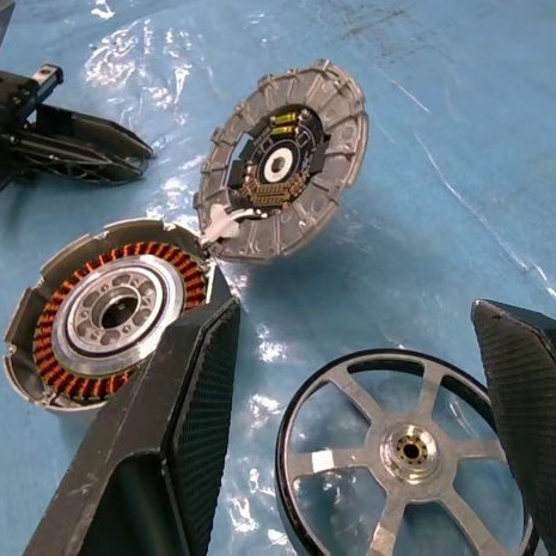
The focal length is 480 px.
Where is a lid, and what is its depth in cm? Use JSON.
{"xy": [282, 160], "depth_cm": 20.3}
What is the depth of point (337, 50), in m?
0.35
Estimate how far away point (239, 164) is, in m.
0.22
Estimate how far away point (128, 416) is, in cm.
6.6
